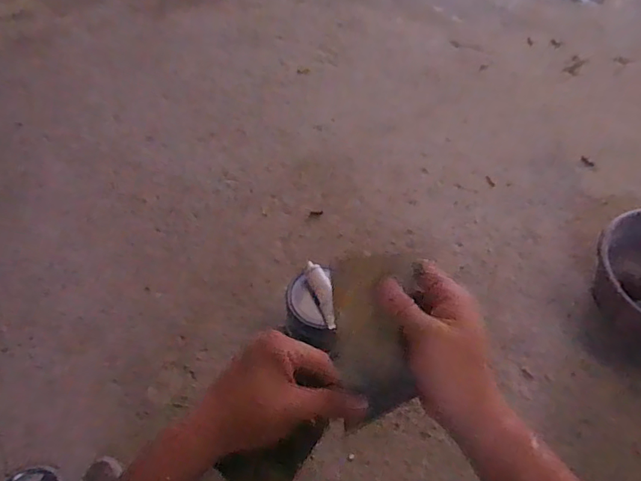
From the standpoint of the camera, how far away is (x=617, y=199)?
4.579ft

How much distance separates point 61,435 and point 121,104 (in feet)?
3.510

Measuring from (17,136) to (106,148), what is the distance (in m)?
0.302

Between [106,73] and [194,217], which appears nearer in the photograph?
[194,217]

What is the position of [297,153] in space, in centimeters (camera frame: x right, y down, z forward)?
(-7.2, -25.4, 144.5)

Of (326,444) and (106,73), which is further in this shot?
(106,73)

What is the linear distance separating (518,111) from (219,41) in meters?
1.028

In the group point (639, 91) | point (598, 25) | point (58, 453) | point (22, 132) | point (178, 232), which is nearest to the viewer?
point (58, 453)

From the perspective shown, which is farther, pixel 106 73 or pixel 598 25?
pixel 598 25

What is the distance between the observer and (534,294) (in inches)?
46.76

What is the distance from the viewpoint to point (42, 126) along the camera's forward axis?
5.003ft

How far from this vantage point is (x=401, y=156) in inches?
55.65

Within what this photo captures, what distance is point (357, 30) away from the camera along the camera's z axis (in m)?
1.821

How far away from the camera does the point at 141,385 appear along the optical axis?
1015 millimetres

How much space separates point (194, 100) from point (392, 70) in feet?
2.216

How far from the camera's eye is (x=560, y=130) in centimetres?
154.4

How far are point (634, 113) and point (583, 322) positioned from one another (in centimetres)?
84.9

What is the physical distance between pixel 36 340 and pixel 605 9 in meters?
2.241

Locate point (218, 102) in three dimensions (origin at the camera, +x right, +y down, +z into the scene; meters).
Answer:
(-0.337, -0.443, 1.589)

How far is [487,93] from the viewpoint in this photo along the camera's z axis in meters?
1.602

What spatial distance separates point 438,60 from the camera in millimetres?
1720

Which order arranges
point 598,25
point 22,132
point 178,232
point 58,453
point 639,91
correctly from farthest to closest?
point 598,25, point 639,91, point 22,132, point 178,232, point 58,453

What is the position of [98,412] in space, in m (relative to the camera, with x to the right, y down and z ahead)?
(-0.485, 0.374, 0.985)
